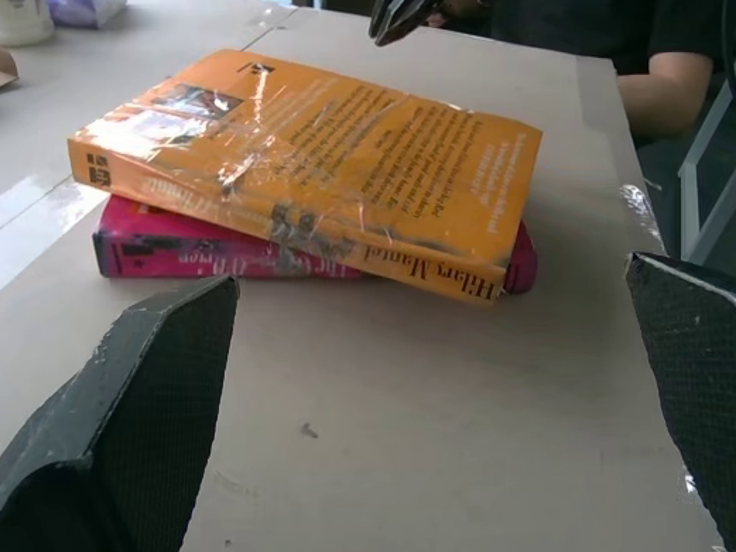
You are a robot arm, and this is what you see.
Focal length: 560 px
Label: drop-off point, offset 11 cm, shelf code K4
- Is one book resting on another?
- Yes, it is.
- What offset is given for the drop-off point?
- 11 cm
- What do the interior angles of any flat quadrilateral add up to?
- The interior angles of a flat quadrilateral add up to 360 degrees.
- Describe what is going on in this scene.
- Two thick paperback-style books are stacked at an angle on a pale table, with dark gripper fingers reaching in from both sides. Someone in dark clothing is partly visible at the far side, and a few other items sit near the top left corner.
- Work out whether the spot at (616, 175) or the pink book at (185, 253) is the more distant one.
- The spot at (616, 175).
- Which one is less deep in the scene, the spot at (372, 541) or the spot at (332, 316)?
- The spot at (372, 541) is the nearer one.
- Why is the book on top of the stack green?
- The book on top is actually orange, not green.
